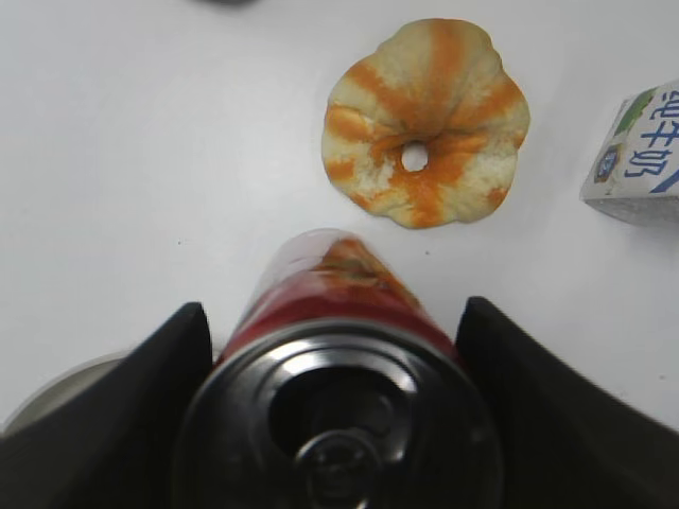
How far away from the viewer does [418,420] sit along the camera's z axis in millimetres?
89

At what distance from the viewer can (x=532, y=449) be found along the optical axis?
0.270 feet

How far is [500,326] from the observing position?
104mm

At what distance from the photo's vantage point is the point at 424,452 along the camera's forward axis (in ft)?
0.291

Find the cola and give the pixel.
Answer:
(329, 286)

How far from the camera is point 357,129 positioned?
25.5 centimetres

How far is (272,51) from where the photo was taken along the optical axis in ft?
0.930

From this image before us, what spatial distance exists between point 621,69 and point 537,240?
0.335 ft

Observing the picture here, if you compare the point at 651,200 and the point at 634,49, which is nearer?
the point at 651,200

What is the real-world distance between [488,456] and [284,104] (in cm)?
23.0

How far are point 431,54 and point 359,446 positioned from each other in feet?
0.650

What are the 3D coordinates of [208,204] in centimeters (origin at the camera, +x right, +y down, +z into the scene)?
(-7.3, -1.7, 28.7)

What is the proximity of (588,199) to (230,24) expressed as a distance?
214 millimetres

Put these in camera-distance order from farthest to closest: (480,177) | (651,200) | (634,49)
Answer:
(634,49) > (480,177) > (651,200)

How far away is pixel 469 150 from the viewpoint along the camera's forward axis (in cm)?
25.7

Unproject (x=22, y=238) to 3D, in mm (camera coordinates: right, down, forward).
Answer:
(-175, 2, 288)

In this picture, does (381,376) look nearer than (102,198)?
Yes

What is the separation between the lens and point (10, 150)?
286 millimetres
